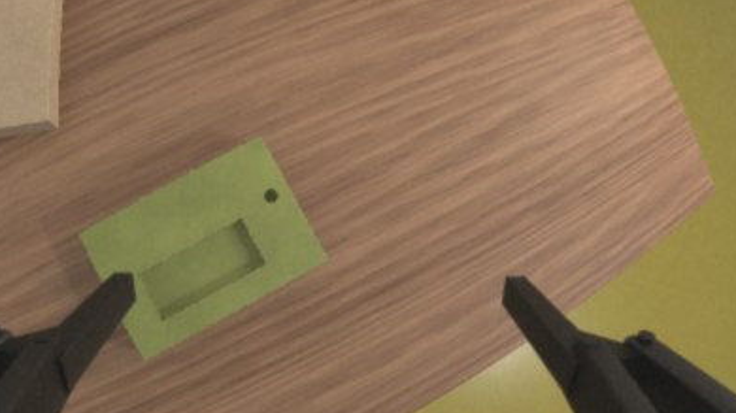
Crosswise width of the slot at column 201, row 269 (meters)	0.034
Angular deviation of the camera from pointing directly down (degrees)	15
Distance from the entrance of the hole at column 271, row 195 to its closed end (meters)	0.007
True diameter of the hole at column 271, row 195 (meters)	0.009
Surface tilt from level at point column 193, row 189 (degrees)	0
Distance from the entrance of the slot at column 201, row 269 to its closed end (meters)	0.007
